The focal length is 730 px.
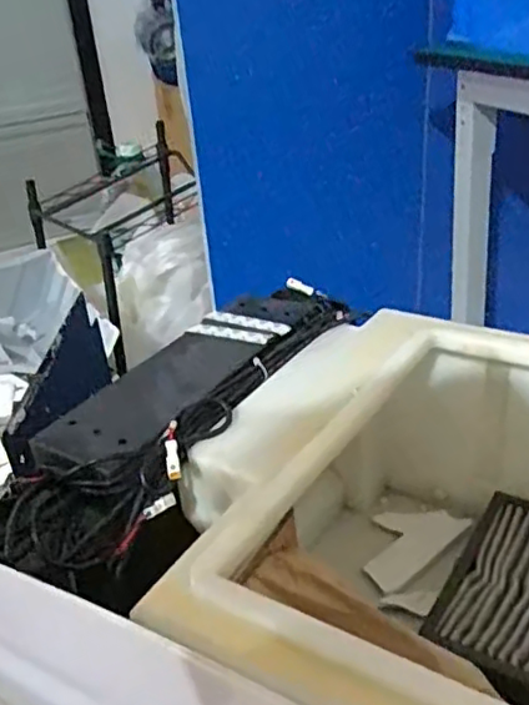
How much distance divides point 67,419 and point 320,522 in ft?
1.049

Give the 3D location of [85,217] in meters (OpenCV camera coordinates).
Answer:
(-0.387, -0.290, 1.577)

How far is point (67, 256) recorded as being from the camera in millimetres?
1499

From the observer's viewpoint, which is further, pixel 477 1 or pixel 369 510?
pixel 477 1

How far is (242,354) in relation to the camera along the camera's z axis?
1.929ft

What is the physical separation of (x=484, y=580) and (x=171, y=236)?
994 mm

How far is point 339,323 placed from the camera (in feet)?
2.116

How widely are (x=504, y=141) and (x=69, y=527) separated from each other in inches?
35.36

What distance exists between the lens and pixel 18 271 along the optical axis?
1460mm

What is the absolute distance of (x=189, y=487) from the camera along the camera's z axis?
530 millimetres

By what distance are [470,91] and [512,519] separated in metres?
0.645

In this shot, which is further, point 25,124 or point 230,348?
point 25,124

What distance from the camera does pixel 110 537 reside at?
464 mm

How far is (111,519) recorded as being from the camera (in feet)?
1.543

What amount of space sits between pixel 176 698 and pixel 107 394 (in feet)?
0.839

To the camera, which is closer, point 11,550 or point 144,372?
point 11,550

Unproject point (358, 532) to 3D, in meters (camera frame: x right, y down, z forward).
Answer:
(0.096, 0.184, 0.742)

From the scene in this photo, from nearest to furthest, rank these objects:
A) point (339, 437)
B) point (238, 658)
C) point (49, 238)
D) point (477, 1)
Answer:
point (238, 658) < point (339, 437) < point (477, 1) < point (49, 238)

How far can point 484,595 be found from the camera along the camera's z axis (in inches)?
22.50

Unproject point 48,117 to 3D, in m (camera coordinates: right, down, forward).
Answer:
(-0.765, -0.826, 2.582)

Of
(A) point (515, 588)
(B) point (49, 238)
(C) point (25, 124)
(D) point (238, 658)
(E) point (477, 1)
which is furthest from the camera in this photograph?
(C) point (25, 124)

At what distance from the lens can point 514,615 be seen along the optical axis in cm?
55.5

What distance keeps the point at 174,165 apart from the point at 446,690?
144.7 cm
